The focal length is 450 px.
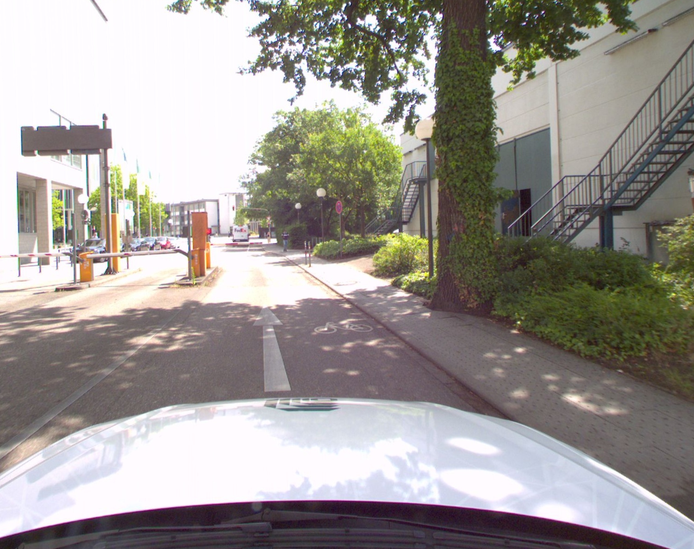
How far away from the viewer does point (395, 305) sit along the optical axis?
862cm

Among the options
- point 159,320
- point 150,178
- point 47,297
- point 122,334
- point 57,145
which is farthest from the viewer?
point 150,178

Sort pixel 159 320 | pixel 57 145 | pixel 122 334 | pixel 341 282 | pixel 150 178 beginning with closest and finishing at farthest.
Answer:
pixel 122 334 < pixel 159 320 < pixel 341 282 < pixel 57 145 < pixel 150 178

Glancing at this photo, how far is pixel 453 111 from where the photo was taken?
728cm

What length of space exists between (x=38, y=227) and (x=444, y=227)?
99.0ft

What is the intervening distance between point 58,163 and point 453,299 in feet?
85.5

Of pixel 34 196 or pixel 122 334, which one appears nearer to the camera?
pixel 122 334

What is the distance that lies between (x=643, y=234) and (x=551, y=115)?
5479 millimetres

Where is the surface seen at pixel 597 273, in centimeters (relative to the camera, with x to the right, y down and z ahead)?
(370, -6, 729)

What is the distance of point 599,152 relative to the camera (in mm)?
14732

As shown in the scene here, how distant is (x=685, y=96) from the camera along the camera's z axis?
10.3m

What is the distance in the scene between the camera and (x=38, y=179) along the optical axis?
22782 mm

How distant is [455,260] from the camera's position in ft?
25.1

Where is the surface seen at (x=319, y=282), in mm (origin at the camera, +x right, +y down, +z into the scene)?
(-887, 222, 13334)

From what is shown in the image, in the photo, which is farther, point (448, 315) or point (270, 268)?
point (270, 268)

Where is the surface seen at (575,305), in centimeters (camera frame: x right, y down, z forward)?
(282, 36, 612)

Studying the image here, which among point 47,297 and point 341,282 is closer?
point 47,297

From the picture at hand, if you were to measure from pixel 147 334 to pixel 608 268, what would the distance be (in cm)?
707

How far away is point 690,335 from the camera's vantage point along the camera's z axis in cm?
519

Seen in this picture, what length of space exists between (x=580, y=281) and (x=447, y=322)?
2.19 m

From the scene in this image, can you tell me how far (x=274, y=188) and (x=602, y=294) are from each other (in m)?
43.2

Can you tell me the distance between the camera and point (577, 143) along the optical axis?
15.5 meters

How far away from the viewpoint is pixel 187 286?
12.0m
